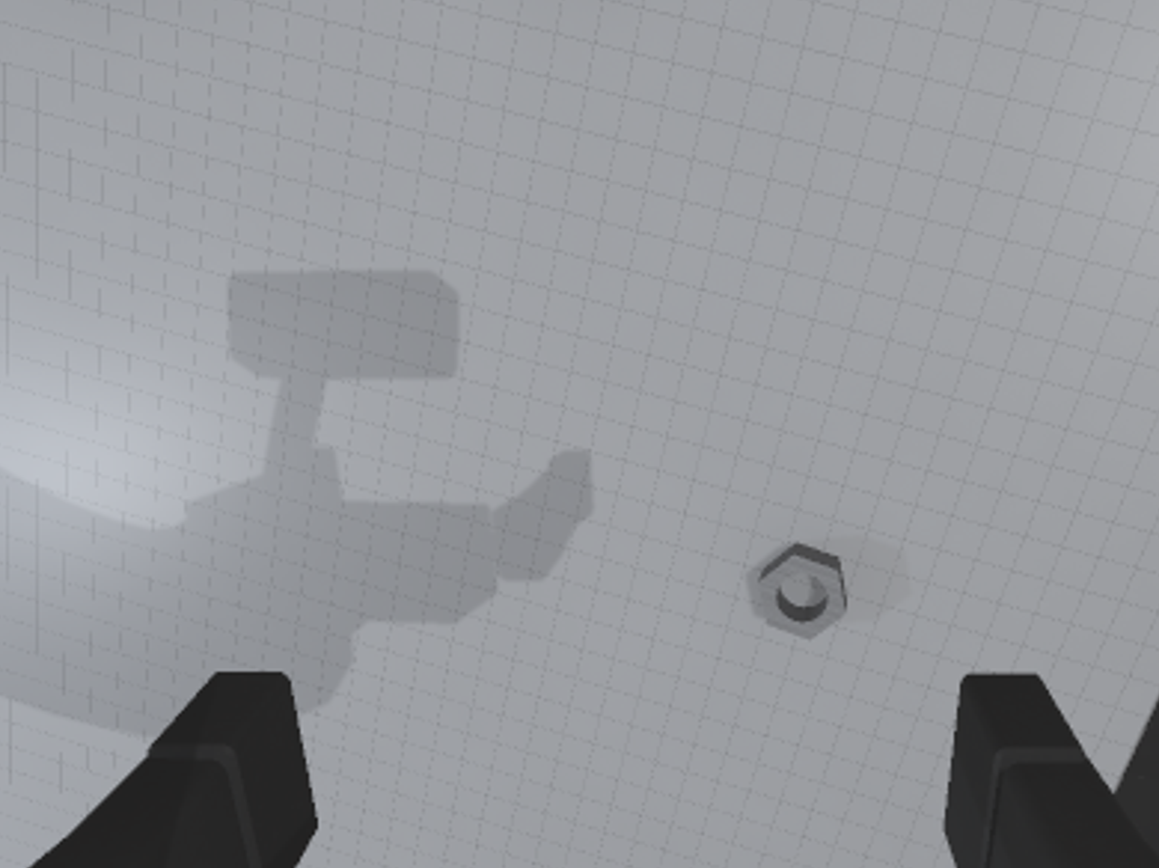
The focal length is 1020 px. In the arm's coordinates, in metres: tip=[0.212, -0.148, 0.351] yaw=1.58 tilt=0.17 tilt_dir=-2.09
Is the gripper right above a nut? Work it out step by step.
Nut: pixel (803, 616)
Spot straight below the gripper: (792, 389)
Offset right in the picture ≈ 0.009 m
Offset up in the picture ≈ -0.091 m
Picture right, in the arm's axes = (cos(yaw), sin(yaw)) = (cos(1.58), sin(1.58)) = (-0.009, 1.000)
Picture up, in the arm's axes = (-sin(yaw), cos(yaw)) = (-1.000, -0.009)
Move = offset right * picture right + offset up * picture up = 0.009 * (-0.009, 1.000) + (-0.091) * (-1.000, -0.009) = (0.091, 0.010) m
Target = tip + move = (0.212, -0.148) + (0.091, 0.010) = (0.303, -0.138) m
Length of the move = sqrt(0.091^2 + 0.010^2) = 0.092 m
Lined up (within 0.02 m)? 0.092 >= 0.02, so no
